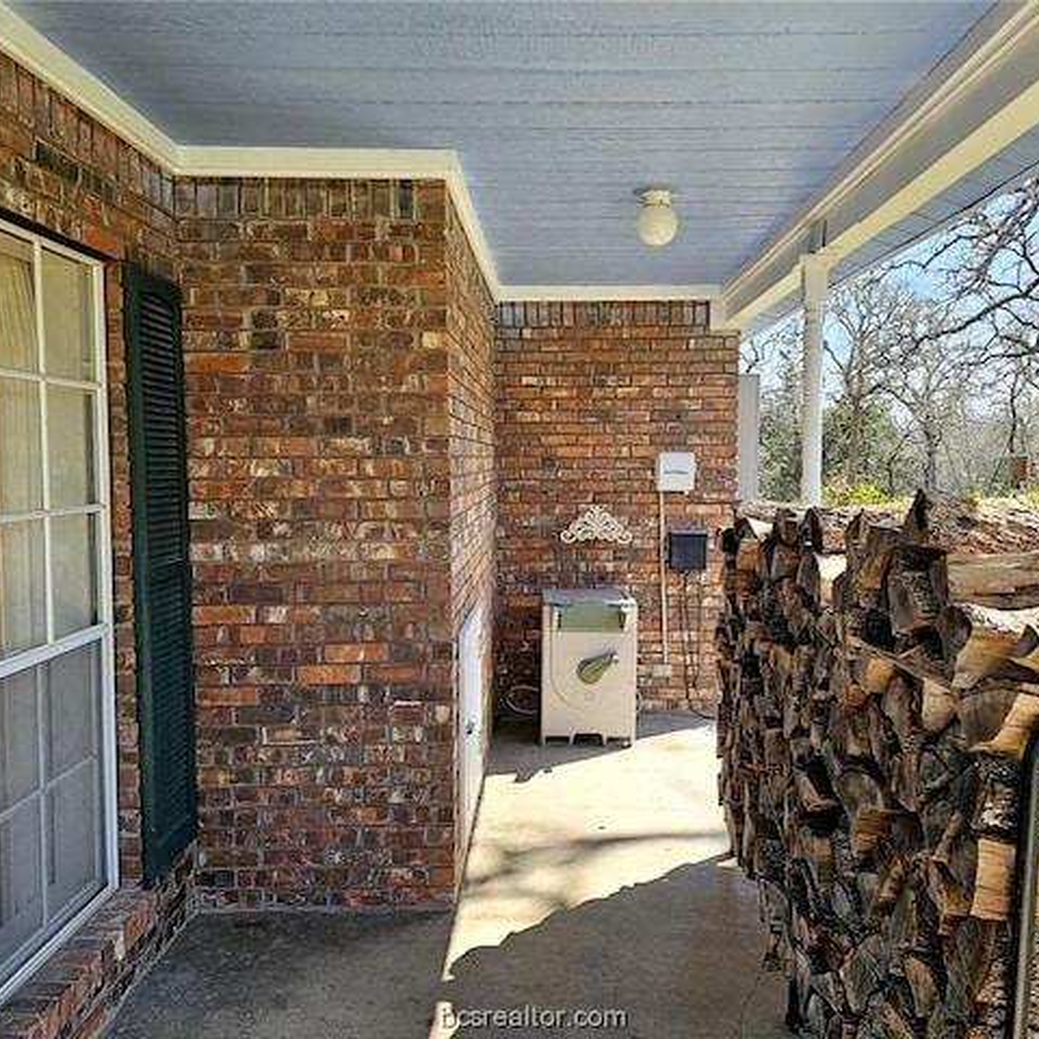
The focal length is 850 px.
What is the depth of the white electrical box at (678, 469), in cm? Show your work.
Opposite edges: (675, 450), (675, 493)
Physical size ≈ 27.8 cm
Size in the image = 493 − 450 = 43 px
Distance = focal length × physical size ÷ size in the image = 850 × 27.8 ÷ 43 = 549.5 cm
